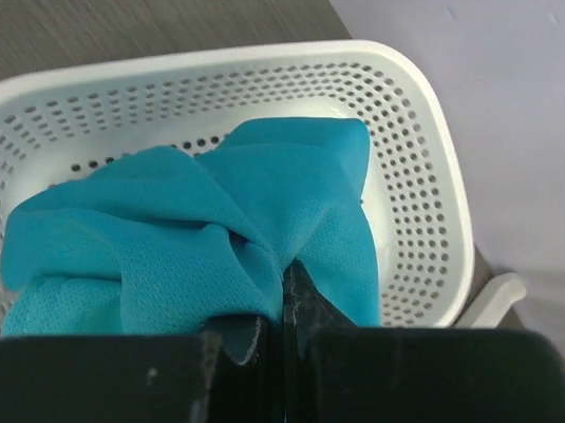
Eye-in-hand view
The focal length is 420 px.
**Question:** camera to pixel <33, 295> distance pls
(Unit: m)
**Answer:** 0.125 meters

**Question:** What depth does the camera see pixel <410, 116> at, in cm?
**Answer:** 36.1 centimeters

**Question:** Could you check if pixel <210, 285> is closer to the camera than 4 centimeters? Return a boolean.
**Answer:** false

